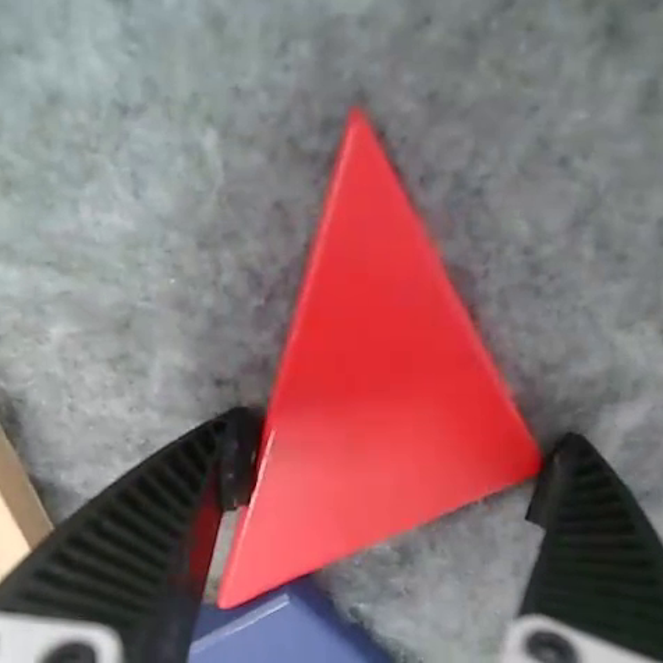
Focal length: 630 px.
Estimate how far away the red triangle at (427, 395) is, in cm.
11.1
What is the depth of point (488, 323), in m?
0.110
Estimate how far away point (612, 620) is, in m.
0.077
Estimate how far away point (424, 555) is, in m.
0.130
